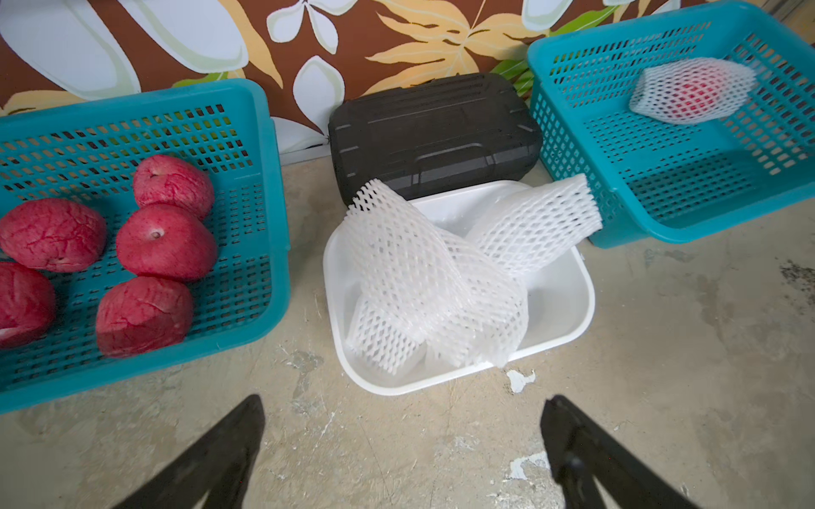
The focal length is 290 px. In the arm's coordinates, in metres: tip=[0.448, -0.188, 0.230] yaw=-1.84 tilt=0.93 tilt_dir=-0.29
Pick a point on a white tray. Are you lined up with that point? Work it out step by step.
White tray: at (561, 289)
Where the gripper would land, going straight down: (398, 405)
Error right in the picture ≈ 0.166 m
Error up in the picture ≈ 0.101 m
Picture right, in the arm's axes = (cos(yaw), sin(yaw)) = (cos(-1.84), sin(-1.84)) = (-0.266, -0.964)
Picture up, in the arm's axes = (-sin(yaw), cos(yaw)) = (0.964, -0.266)
Move = error right * picture right + error up * picture up = 0.166 * (-0.266, -0.964) + 0.101 * (0.964, -0.266) = (0.053, -0.187) m
New position = tip + move = (0.448, -0.188) + (0.053, -0.187) = (0.501, -0.375) m
Length of the move = sqrt(0.053^2 + (-0.187)^2) = 0.194 m
Lined up (within 0.02 m)? 0.194 >= 0.02, so no
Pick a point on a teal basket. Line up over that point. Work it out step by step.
Teal basket: at (72, 151)
Where the gripper would land, going straight down: (398, 405)
Error right in the picture ≈ -0.349 m
Error up in the picture ≈ 0.225 m
Picture right, in the arm's axes = (cos(yaw), sin(yaw)) = (cos(-1.84), sin(-1.84)) = (-0.266, -0.964)
Picture up, in the arm's axes = (-sin(yaw), cos(yaw)) = (0.964, -0.266)
Move = error right * picture right + error up * picture up = -0.349 * (-0.266, -0.964) + 0.225 * (0.964, -0.266) = (0.310, 0.277) m
New position = tip + move = (0.448, -0.188) + (0.310, 0.277) = (0.758, 0.089) m
Length of the move = sqrt(0.310^2 + 0.277^2) = 0.416 m
Lined up already (within 0.02 m)? 0.416 >= 0.02, so no
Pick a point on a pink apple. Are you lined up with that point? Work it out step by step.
Pink apple: at (165, 244)
Where the gripper would land, going straight down: (398, 405)
Error right in the picture ≈ -0.218 m
Error up in the picture ≈ 0.125 m
Picture right, in the arm's axes = (cos(yaw), sin(yaw)) = (cos(-1.84), sin(-1.84)) = (-0.266, -0.964)
Picture up, in the arm's axes = (-sin(yaw), cos(yaw)) = (0.964, -0.266)
Move = error right * picture right + error up * picture up = -0.218 * (-0.266, -0.964) + 0.125 * (0.964, -0.266) = (0.178, 0.177) m
New position = tip + move = (0.448, -0.188) + (0.178, 0.177) = (0.626, -0.011) m
Length of the move = sqrt(0.178^2 + 0.177^2) = 0.251 m
Lined up (within 0.02 m)? 0.251 >= 0.02, so no
